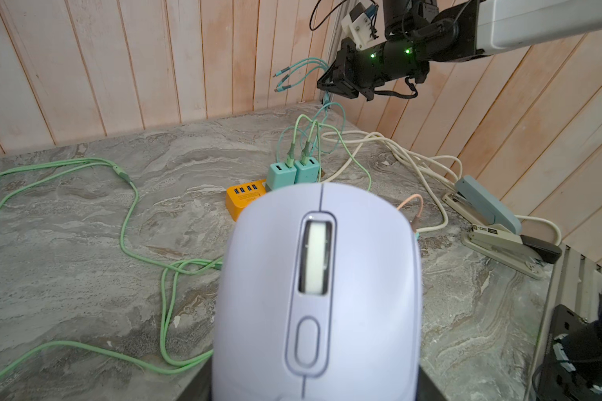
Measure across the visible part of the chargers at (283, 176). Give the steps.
True size ≈ 4.5 cm
Edge pixels: (266, 176), (295, 176)
Size in the image = 295 − 266 = 29 px
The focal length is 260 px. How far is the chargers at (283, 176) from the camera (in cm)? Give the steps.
Depth = focal length × true size / size in the image = 260 × 4.5 / 29 = 40.3 cm
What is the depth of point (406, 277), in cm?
6.5
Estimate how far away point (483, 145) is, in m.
0.622
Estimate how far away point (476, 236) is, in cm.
48.2
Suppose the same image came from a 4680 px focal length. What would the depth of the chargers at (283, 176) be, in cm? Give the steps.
Depth = focal length × true size / size in the image = 4680 × 4.5 / 29 = 726.2 cm
